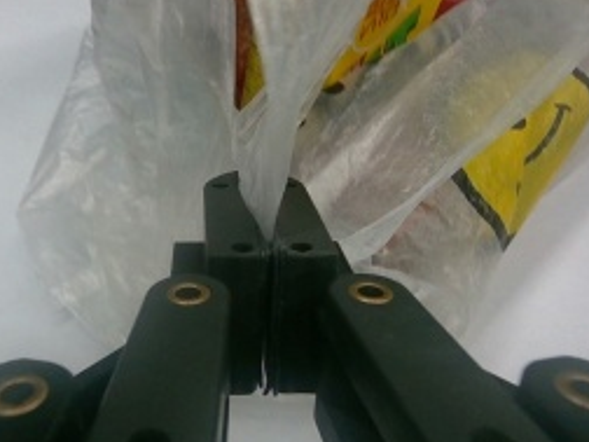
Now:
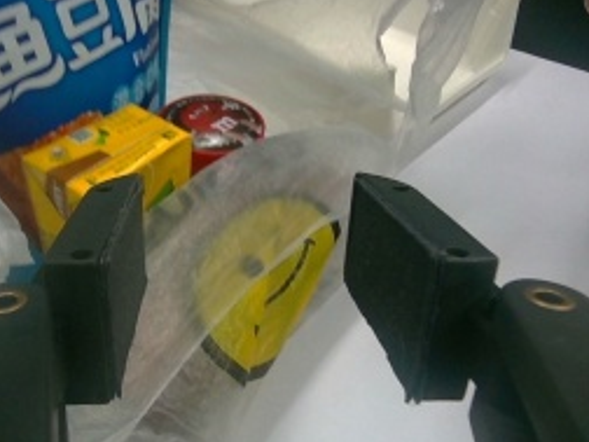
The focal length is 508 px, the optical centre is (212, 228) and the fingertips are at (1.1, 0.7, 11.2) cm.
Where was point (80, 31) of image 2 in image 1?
out of view
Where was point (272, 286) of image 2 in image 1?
[529, 145]
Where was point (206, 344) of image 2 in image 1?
[466, 187]
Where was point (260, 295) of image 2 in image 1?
[520, 151]
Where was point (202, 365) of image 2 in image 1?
[457, 208]
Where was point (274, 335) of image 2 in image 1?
[529, 198]
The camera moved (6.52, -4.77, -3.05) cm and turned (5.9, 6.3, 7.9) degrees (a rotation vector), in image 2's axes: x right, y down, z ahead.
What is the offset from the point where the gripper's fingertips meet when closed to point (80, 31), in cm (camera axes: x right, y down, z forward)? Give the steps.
Match in image 1: out of view, so can't triangulate
Depth ≈ 22.5 cm
Right of the camera = (x - centre x) * depth / focal length = (80 - 212) * 22.5 / 508 = -5.8 cm
Down from the camera = (y - centre y) * depth / focal length = (31 - 228) * 22.5 / 508 = -8.7 cm
Offset = (right, down, depth) - fingertips = (-5.8, -8.7, 22.5) - (1.1, 0.7, 11.2) = (-6.9, -9.4, 11.3) cm
Would closing now pinch that exact spot? no
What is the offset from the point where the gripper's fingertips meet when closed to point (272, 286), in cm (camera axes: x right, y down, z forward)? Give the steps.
Match in image 1: (529, 145)
Lens distortion: small
Corrected for the turn = (529, 145) rotated by (-5.9, -6.3, -7.9) degrees = (443, 165)
Shift in x = 443 - 272 = 171 px
Pixels from centre = 443 - 212 = 231 px
Depth = (focal length * move right - pixels from centre * move ahead) / shift = (508 * 6.52 - 231 * (-3.05)) / 171 = (3312.16 - (-704.55)) / 171 = 4016.71 / 171 = 23.5 cm
Right of the camera = (x - centre x) * depth / focal length = (272 - 212) * 23.5 / 508 = 2.8 cm
Down from the camera = (y - centre y) * depth / focal length = (286 - 228) * 23.5 / 508 = 2.7 cm
Offset = (right, down, depth) - fingertips = (2.8, 2.7, 23.5) - (1.1, 0.7, 11.2) = (1.7, 2.0, 12.3) cm
Would closing now pinch that exact spot? no
